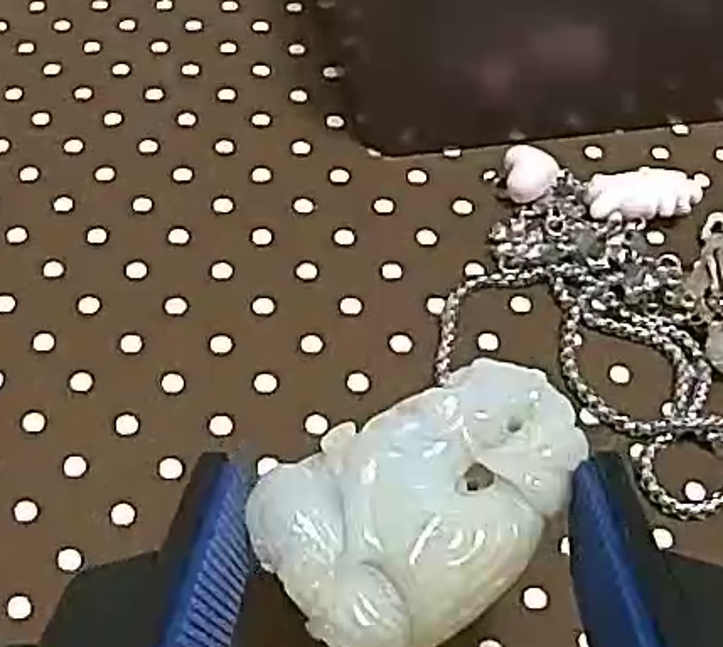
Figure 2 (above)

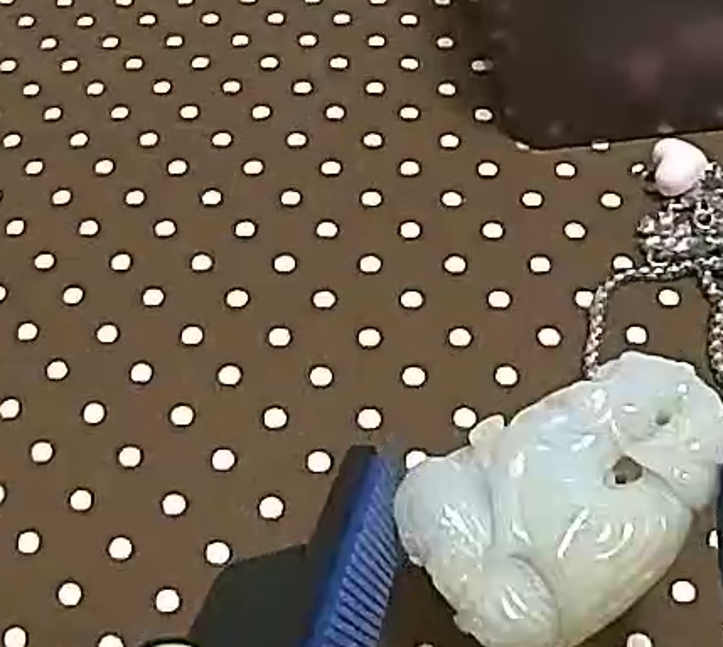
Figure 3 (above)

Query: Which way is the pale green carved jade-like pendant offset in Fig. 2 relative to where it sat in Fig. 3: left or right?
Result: Left.
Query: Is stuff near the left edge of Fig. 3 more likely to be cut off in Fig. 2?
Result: Yes.
